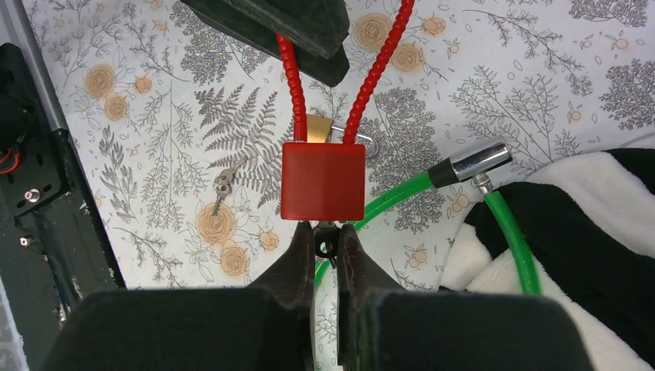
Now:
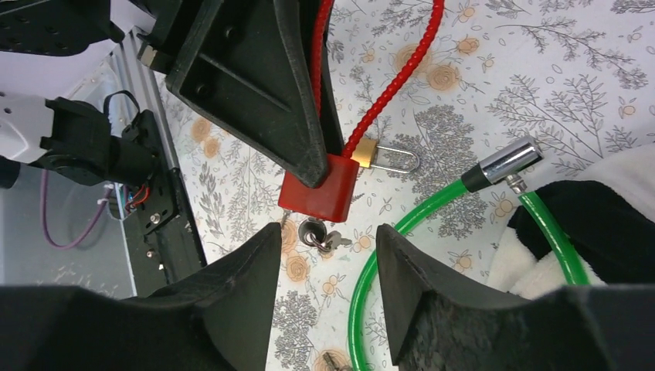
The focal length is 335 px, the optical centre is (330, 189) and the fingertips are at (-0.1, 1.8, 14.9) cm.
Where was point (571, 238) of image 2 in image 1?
[528, 238]
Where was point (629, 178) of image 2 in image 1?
[580, 184]
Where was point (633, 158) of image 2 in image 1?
[584, 164]
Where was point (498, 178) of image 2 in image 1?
[466, 176]
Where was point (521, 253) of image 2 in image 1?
[478, 250]
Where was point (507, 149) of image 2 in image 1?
[477, 147]
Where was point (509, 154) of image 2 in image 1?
[480, 153]
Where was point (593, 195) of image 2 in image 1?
[553, 200]
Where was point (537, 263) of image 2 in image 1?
[493, 261]
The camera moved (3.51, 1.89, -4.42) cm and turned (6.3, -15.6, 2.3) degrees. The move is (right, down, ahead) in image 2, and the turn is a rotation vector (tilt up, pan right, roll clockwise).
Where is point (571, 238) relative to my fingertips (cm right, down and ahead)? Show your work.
In image 1: (528, 238)
Lens distortion: small
Corrected for the turn = (528, 238) rotated by (-6.3, 15.6, -2.3) degrees = (691, 281)
Disparity in x = 691 - 571 = 120 px
Pixels from centre = 691 - 330 = 361 px
Depth = (focal length * move right - pixels from centre * move ahead) / disparity = (335 * 3.51 - 361 * (-4.42)) / 120 = (1175.85 - (-1595.62)) / 120 = 2771.47 / 120 = 23.1 cm
Right of the camera: about 16.8 cm
Down from the camera: about 3.4 cm
Offset = (right, down, depth) - fingertips = (16.8, 3.4, 23.1) - (-0.1, 1.8, 14.9) = (16.9, 1.6, 8.2) cm
Between the fingers? no
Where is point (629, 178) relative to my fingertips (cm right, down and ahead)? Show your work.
In image 1: (580, 184)
Lens distortion: small
Corrected for the turn = (580, 184) rotated by (-6.3, 15.6, -2.3) degrees = (765, 210)
Disparity in x = 765 - 629 = 136 px
Pixels from centre = 765 - 330 = 435 px
Depth = (focal length * move right - pixels from centre * move ahead) / disparity = (335 * 3.51 - 435 * (-4.42)) / 136 = (1175.85 - (-1922.7)) / 136 = 3098.55 / 136 = 22.8 cm
Right of the camera: about 20.7 cm
Down from the camera: about -0.7 cm
Offset = (right, down, depth) - fingertips = (20.7, -0.7, 22.8) - (-0.1, 1.8, 14.9) = (20.8, -2.5, 7.9) cm
Between the fingers? no
